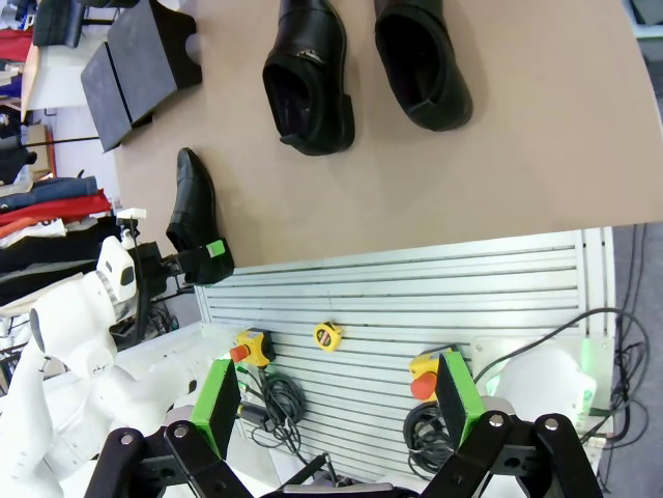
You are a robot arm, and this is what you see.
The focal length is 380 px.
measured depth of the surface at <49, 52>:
2.110 metres
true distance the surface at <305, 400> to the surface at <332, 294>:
0.329 metres
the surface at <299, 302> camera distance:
0.830 metres
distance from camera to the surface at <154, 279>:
0.548 metres
